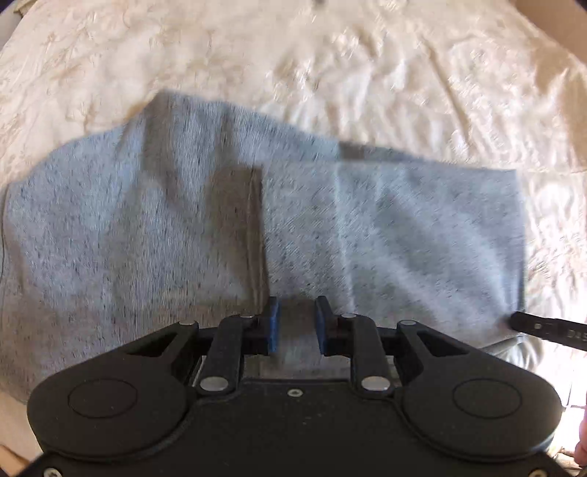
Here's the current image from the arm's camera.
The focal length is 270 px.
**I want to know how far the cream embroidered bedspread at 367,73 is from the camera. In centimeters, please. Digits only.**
25.5

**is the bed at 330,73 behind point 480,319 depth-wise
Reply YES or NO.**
YES

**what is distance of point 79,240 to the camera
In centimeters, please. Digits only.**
16.0

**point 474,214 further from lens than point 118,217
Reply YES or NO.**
YES

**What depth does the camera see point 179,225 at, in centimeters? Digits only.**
18.0

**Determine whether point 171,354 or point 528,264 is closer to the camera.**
point 171,354

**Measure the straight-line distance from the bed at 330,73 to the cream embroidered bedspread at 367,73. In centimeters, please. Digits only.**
4.4

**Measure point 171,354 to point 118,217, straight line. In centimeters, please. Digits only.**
14.8

